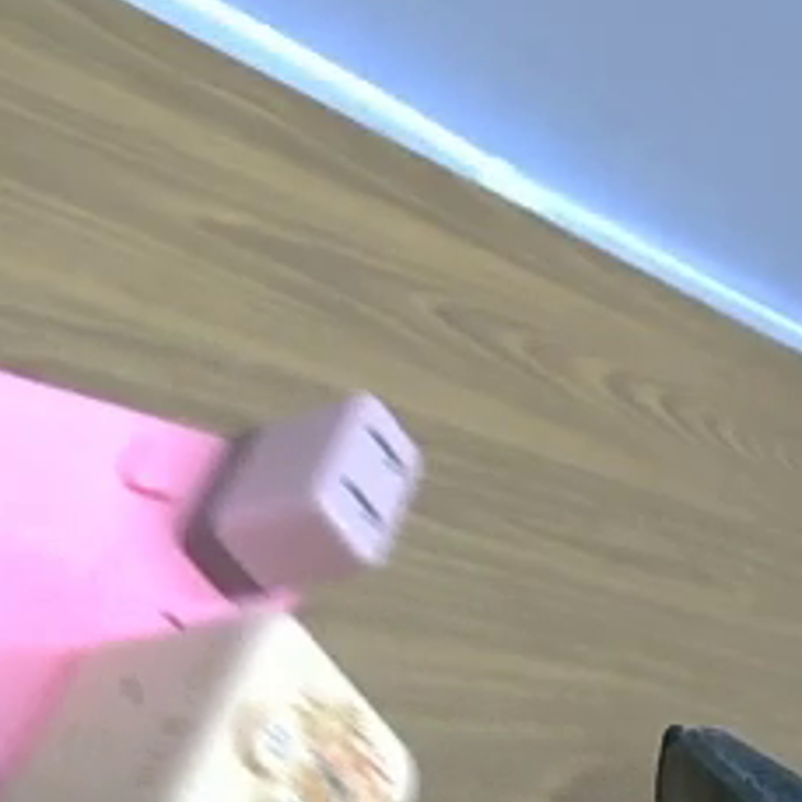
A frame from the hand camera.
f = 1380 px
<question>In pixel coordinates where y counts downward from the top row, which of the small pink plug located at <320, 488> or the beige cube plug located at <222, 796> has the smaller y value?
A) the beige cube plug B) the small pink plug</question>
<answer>B</answer>
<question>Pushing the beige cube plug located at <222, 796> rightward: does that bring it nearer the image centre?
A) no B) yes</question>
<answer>B</answer>
